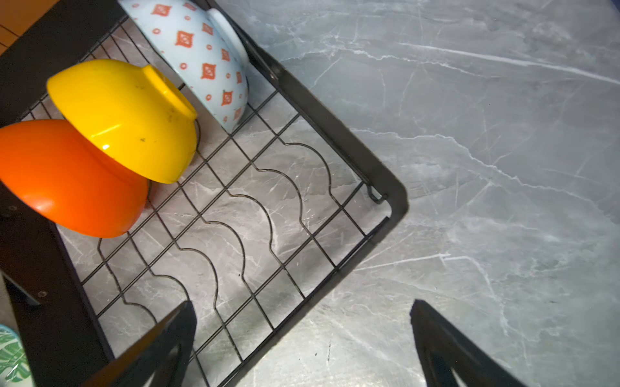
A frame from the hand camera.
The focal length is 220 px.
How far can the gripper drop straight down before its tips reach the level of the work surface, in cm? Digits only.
11.7
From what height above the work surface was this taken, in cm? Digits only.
21.9
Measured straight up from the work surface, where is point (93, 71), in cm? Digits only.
10.9
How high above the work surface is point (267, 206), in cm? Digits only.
0.0
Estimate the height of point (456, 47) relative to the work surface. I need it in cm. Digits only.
0.0
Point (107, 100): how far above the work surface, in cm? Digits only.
10.7
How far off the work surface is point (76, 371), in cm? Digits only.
4.8
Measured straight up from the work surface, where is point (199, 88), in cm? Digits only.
9.5
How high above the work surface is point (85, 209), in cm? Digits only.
8.5
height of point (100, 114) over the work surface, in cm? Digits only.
10.8
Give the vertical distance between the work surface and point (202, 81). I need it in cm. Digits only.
9.6
